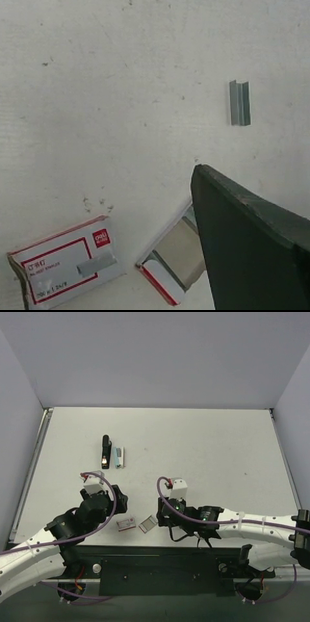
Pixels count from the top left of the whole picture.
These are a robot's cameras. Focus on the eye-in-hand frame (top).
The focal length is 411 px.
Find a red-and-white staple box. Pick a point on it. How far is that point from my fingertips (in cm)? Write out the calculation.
Where the fingertips would meet: pixel (86, 172), depth: about 14.9 cm
Red-and-white staple box: pixel (66, 278), depth: about 25.0 cm
Forward = object depth - fingertip depth = 25.0 - 14.9 = 10.1 cm
Right of the fingertips: about -1.6 cm
Down from the fingertips: about 7.7 cm
Distance = sqrt(forward^2 + right^2 + down^2) = sqrt(10.1^2 + (-1.6)^2 + 7.7^2) = 12.8 cm
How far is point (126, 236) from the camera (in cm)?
28.0
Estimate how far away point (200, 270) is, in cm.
29.2
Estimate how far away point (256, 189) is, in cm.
32.3
